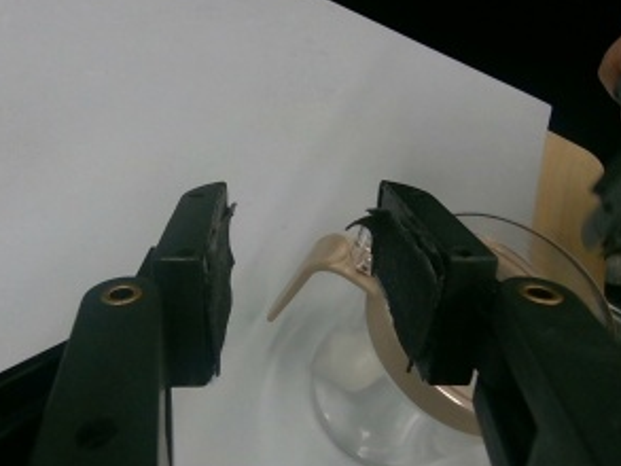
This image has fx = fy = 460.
Query: What is the distance between the camera and the jar @ (371, 395) (cm)?
Result: About 24.6 centimeters.
Query: what is distance between the jar @ (371, 395) and pixel (416, 83)
(in cm)
Result: About 31.1 centimeters.
Query: what is distance of pixel (318, 229) to the camera
(in cm)
Result: About 30.5 centimeters.
Query: Depth reading at pixel (236, 151) (cm)?
Result: About 32.2 centimeters.
